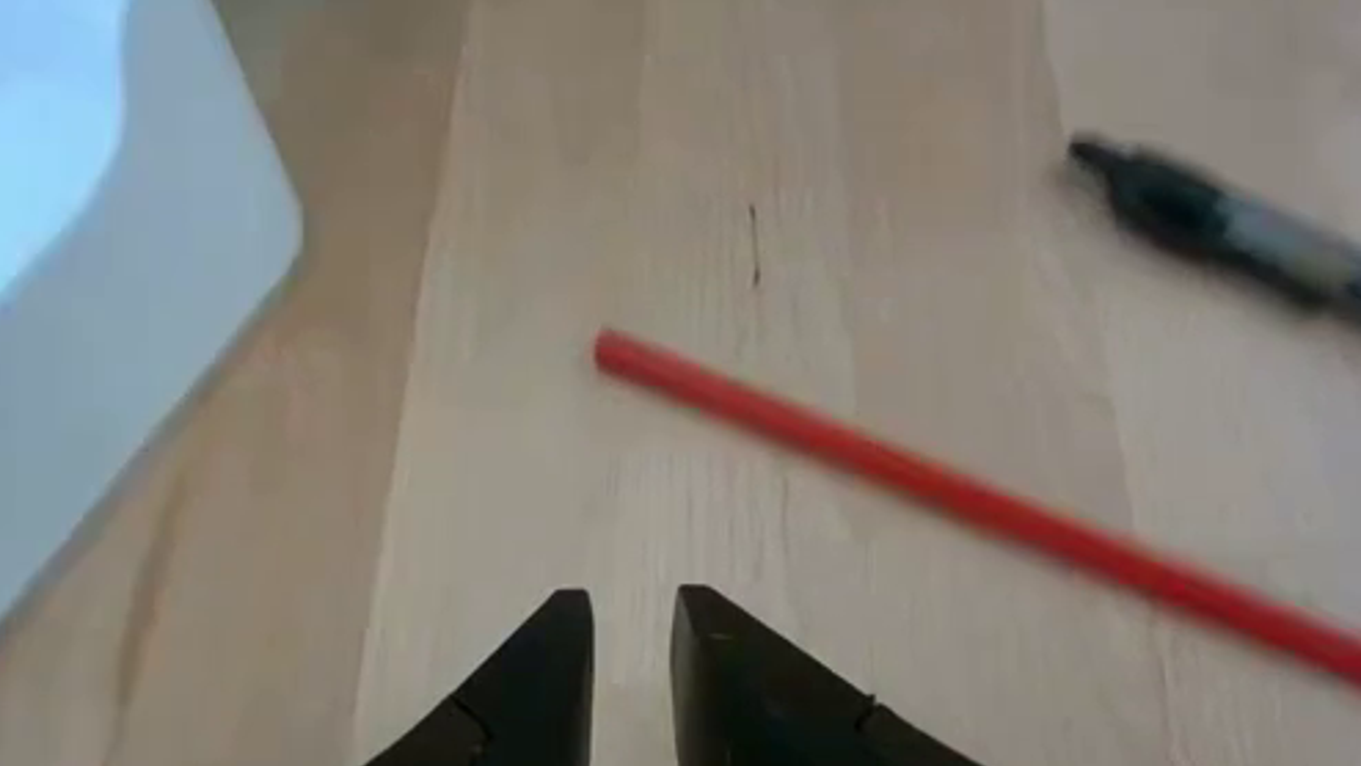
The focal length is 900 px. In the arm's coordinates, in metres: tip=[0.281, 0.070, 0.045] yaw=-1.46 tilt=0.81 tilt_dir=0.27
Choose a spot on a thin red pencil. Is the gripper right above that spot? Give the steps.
Thin red pencil: at (1227, 604)
Where the gripper would land: (662, 713)
Offset right in the image ≈ 0.096 m
Offset up in the image ≈ 0.014 m
Image right, in the arm's axes = (cos(yaw), sin(yaw)) = (cos(-1.46), sin(-1.46)) = (0.111, -0.994)
Image up, in the arm's axes = (-sin(yaw), cos(yaw)) = (0.994, 0.111)
Move = offset right · image right + offset up · image up = 0.096 · (0.111, -0.994) + 0.014 · (0.994, 0.111) = (0.025, -0.094) m
Goal = tip + move = (0.281, 0.070) + (0.025, -0.094) = (0.306, -0.024) m
Distance to move = √(0.025² + (-0.094)²) = 0.097 m
Lined up (within 0.02 m)? 0.097 ≥ 0.02, so no
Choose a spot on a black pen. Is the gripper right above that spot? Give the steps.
Black pen: at (1197, 216)
Where the gripper would land: (662, 713)
Offset right in the image ≈ 0.110 m
Offset up in the image ≈ 0.090 m
Image right, in the arm's axes = (cos(yaw), sin(yaw)) = (cos(-1.46), sin(-1.46)) = (0.111, -0.994)
Image up, in the arm's axes = (-sin(yaw), cos(yaw)) = (0.994, 0.111)
Move = offset right · image right + offset up · image up = 0.110 · (0.111, -0.994) + 0.090 · (0.994, 0.111) = (0.102, -0.099) m
Goal = tip + move = (0.281, 0.070) + (0.102, -0.099) = (0.383, -0.029) m
Distance to move = √(0.102² + (-0.099)²) = 0.142 m
Lined up (within 0.02 m)? 0.142 ≥ 0.02, so no
